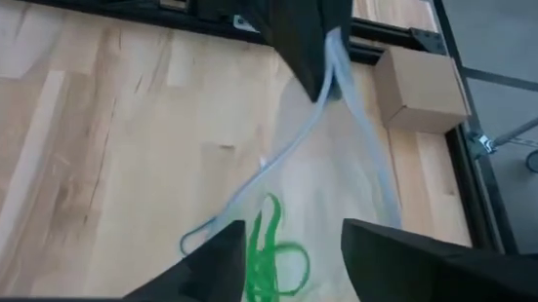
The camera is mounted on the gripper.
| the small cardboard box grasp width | 4.7 inches |
